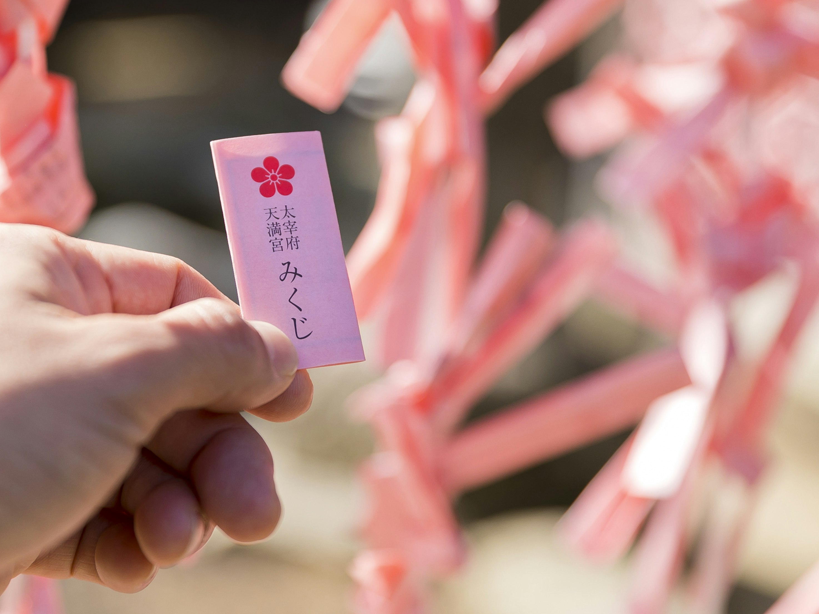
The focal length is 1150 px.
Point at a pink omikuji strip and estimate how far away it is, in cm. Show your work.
Location: (559, 419)
Edges: (443, 472), (683, 363)
Size in the image = sqrt((683 - 443)^2 + (472 - 363)^2) = 264 px
Real size ≈ 9.9 cm
Depth = focal length * real size / size in the image = 1150 * 9.9 / 264 = 43.1 cm
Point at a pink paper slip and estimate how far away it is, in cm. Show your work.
Location: (287, 242)
Edges: (253, 136), (328, 363)
Size in the image = sqrt((328 - 253)^2 + (363 - 136)^2) = 239 px
Real size ≈ 6.0 cm
Depth = focal length * real size / size in the image = 1150 * 6.0 / 239 = 28.9 cm
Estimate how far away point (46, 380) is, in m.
0.246
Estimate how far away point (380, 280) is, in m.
0.421
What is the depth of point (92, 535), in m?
0.309
